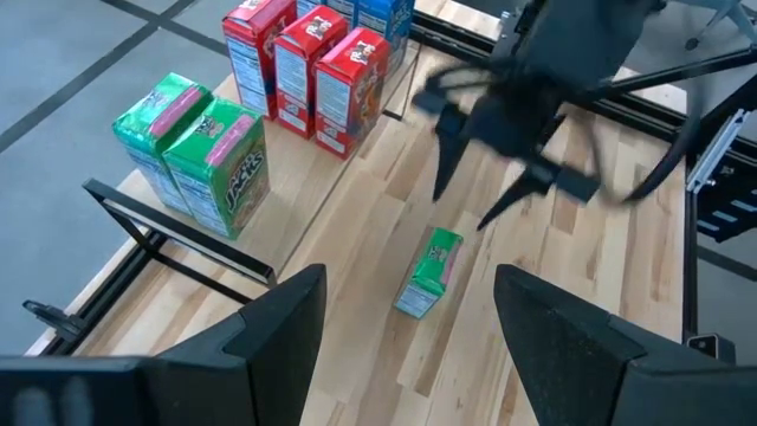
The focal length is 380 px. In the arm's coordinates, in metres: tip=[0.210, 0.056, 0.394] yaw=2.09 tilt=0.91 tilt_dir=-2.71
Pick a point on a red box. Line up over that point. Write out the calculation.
Red box: at (316, 31)
Spot straight below the gripper: (354, 412)
Offset right in the image: about -0.060 m
Offset up in the image: about 0.300 m
Image right, in the arm's axes = (cos(yaw), sin(yaw)) = (cos(2.09), sin(2.09)) = (-0.496, 0.868)
Image up, in the arm's axes = (-sin(yaw), cos(yaw)) = (-0.868, -0.496)
Move = offset right * image right + offset up * image up = -0.060 * (-0.496, 0.868) + 0.300 * (-0.868, -0.496) = (-0.231, -0.201) m
New position = tip + move = (0.210, 0.056) + (-0.231, -0.201) = (-0.021, -0.145) m
Length of the move = sqrt((-0.231)^2 + (-0.201)^2) = 0.306 m
Already lined up (within 0.02 m)? 0.306 >= 0.02, so no
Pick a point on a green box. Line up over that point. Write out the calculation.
Green box: at (424, 290)
Spot straight below the gripper: (354, 412)
Offset right in the image: about 0.068 m
Offset up in the image: about 0.113 m
Image right, in the arm's axes = (cos(yaw), sin(yaw)) = (cos(2.09), sin(2.09)) = (-0.496, 0.868)
Image up, in the arm's axes = (-sin(yaw), cos(yaw)) = (-0.868, -0.496)
Move = offset right * image right + offset up * image up = 0.068 * (-0.496, 0.868) + 0.113 * (-0.868, -0.496) = (-0.132, 0.003) m
New position = tip + move = (0.210, 0.056) + (-0.132, 0.003) = (0.078, 0.059) m
Length of the move = sqrt((-0.132)^2 + 0.003^2) = 0.132 m
Already lined up (within 0.02 m)? 0.132 >= 0.02, so no
